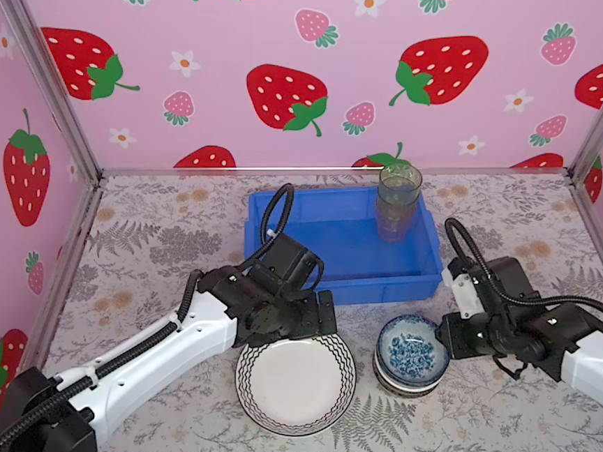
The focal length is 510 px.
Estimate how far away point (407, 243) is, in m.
1.100
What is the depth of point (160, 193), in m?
1.198
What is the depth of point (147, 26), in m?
0.983
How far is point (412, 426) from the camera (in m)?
0.864
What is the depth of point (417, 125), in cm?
117.9
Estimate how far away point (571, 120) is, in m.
1.165
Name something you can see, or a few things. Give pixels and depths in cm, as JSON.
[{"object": "pink transparent cup", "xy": [393, 225], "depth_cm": 105.5}, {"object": "yellow transparent cup", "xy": [393, 225], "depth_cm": 105.5}, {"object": "white plate with patterned rim", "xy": [288, 386], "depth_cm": 88.0}]
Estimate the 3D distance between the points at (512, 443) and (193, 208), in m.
0.794
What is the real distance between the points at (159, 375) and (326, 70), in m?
0.760
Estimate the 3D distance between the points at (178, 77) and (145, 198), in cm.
29.8
